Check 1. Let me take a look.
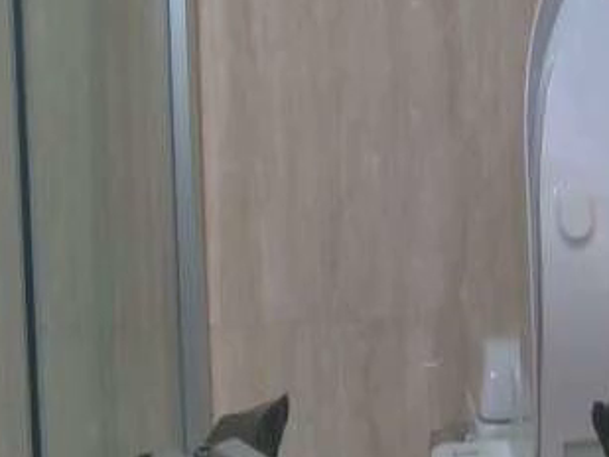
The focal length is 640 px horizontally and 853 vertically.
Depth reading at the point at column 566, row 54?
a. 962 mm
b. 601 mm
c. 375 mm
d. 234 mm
b

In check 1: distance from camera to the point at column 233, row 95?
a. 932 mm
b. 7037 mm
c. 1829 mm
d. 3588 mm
a

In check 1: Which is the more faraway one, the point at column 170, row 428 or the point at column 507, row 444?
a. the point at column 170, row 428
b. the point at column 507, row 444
a

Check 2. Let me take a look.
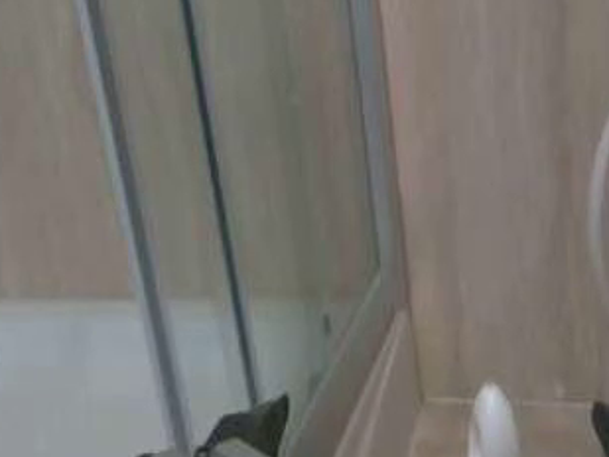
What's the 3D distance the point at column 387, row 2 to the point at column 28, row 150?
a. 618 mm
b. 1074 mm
a

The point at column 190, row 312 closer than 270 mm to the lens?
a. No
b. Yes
a

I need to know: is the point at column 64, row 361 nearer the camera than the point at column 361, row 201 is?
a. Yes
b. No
b

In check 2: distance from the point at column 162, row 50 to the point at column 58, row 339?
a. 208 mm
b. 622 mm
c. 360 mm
b

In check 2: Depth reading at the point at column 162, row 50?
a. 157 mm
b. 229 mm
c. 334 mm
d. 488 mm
d

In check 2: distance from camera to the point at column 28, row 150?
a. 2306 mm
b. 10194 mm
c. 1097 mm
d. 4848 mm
c

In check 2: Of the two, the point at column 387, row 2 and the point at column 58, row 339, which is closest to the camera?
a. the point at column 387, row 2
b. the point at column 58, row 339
a

